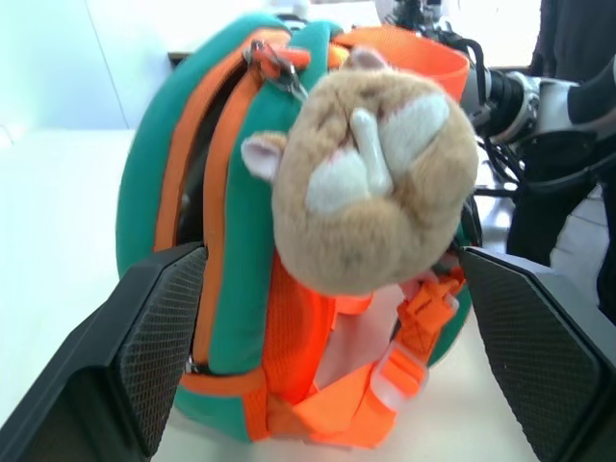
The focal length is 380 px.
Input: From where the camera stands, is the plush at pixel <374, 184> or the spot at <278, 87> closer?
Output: The plush at pixel <374, 184>
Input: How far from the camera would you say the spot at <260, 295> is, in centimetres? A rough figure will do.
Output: About 15 cm
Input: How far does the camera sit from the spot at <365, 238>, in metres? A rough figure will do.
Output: About 0.11 m
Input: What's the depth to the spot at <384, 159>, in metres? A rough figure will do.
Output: About 0.11 m
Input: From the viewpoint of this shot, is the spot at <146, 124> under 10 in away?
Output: Yes
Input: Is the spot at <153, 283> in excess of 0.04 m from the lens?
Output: Yes
